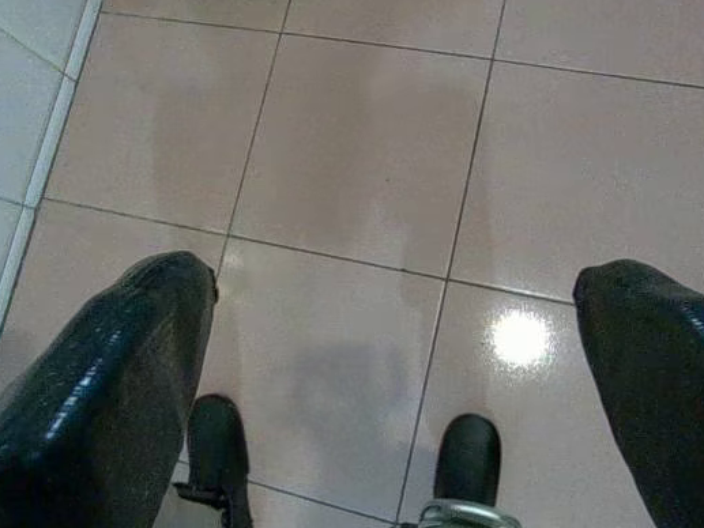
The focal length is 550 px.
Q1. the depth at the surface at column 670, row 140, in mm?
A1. 653 mm

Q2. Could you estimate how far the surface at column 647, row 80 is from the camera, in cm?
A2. 67 cm

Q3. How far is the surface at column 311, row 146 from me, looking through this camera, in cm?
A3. 75 cm

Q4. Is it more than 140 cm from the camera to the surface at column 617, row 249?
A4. nope

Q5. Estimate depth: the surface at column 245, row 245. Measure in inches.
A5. 29 in

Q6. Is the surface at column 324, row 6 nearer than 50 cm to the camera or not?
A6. nope

